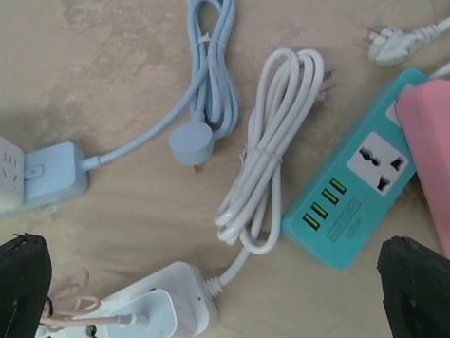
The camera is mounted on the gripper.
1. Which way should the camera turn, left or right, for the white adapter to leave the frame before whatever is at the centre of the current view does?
right
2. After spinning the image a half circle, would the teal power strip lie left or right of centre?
left
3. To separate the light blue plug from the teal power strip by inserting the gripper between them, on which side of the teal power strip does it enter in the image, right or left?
left
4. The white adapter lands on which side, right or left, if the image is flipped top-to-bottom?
left
